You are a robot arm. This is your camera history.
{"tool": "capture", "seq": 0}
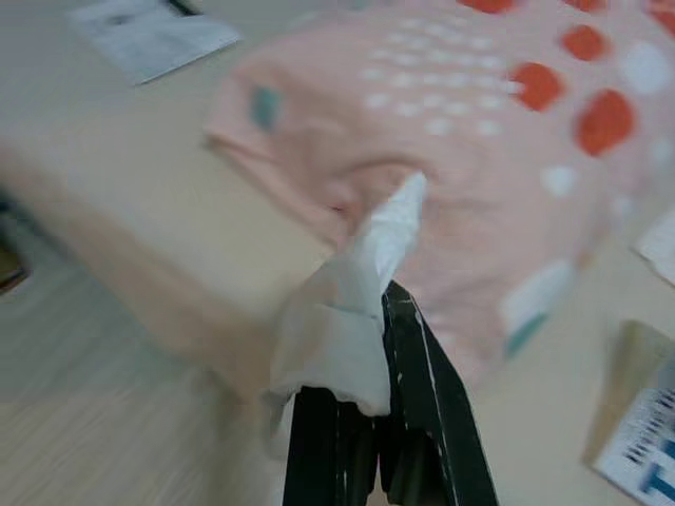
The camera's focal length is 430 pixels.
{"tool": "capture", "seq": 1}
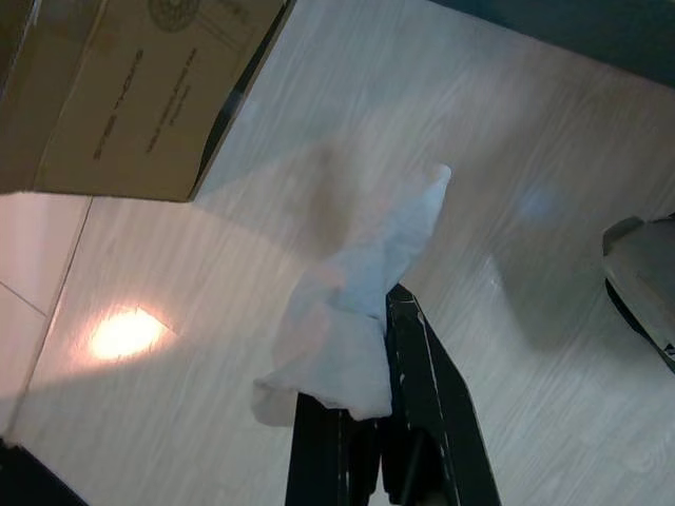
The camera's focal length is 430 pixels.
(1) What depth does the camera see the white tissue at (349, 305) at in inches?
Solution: approx. 3.0 in
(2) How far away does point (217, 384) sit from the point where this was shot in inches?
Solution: approx. 31.5 in
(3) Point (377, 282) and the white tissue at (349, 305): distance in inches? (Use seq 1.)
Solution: approx. 0.3 in
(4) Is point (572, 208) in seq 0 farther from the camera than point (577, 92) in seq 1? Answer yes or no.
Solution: no
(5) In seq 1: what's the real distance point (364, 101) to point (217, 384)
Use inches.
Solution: approx. 22.6 in
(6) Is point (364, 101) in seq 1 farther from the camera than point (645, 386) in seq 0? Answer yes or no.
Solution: yes
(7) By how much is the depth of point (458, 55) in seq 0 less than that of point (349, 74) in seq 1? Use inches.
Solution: 14.8 in
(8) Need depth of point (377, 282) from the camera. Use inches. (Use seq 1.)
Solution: approx. 3.2 in
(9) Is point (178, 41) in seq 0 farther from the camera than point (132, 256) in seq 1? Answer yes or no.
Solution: no
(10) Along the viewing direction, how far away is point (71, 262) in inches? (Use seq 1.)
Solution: approx. 35.1 in
